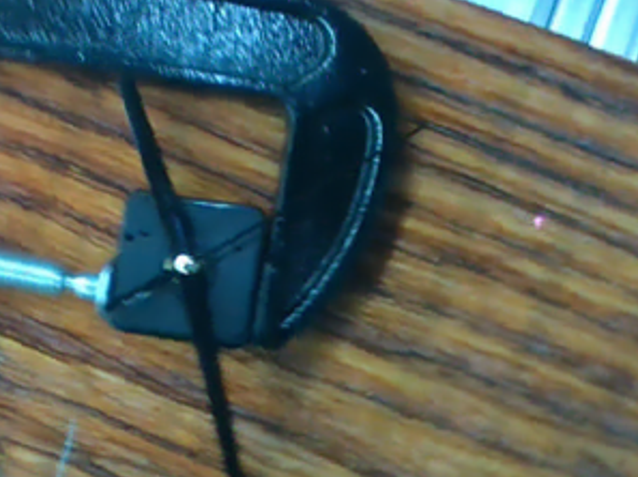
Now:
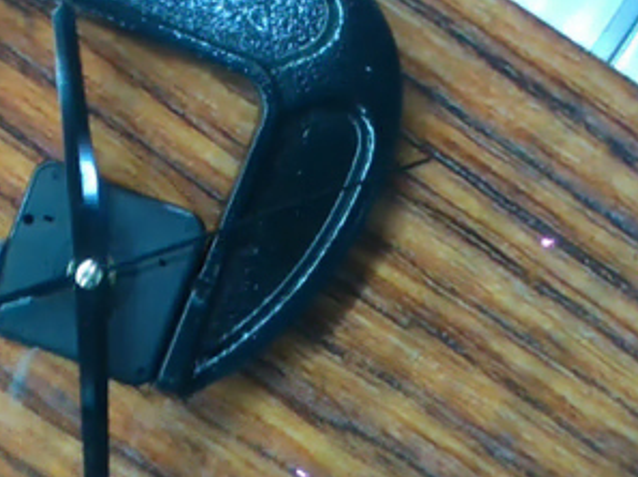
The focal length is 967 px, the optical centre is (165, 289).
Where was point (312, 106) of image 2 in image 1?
[326, 108]
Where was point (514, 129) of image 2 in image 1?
[485, 93]
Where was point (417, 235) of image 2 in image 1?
[430, 190]
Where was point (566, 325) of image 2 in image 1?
[564, 236]
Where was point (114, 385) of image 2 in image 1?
[220, 353]
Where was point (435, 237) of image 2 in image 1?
[444, 189]
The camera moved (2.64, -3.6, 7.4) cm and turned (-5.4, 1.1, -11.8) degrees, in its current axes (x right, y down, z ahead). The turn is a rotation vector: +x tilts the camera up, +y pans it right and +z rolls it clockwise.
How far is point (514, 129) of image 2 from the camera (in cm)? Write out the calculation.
In image 1: (485, 93)
Lens distortion: small
Without the rotation = (485, 93) rotated by (5.4, -1.1, 11.8) degrees = (514, 68)
Disparity in y = 68 - 129 = -61 px
Pixels from centre = 68 - 289 = -221 px
Depth = (focal length · move down - pixels from centre · move ahead) / disparity = (967 · (-3.6) - (-221) · 7.4) / (-61) = (-3481.2 - (-1635.4)) / (-61) = -1845.8 / (-61) = 30.3 cm
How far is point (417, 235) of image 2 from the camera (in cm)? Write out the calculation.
In image 1: (430, 190)
Lens distortion: small
Without the rotation = (430, 190) rotated by (5.4, -1.1, 11.8) degrees = (437, 153)
Disparity in y = 153 - 235 = -82 px
Pixels from centre = 153 - 289 = -136 px
Depth = (focal length · move down - pixels from centre · move ahead) / disparity = (967 · (-3.6) - (-136) · 7.4) / (-82) = (-3481.2 - (-1006.4)) / (-82) = -2474.8 / (-82) = 30.2 cm
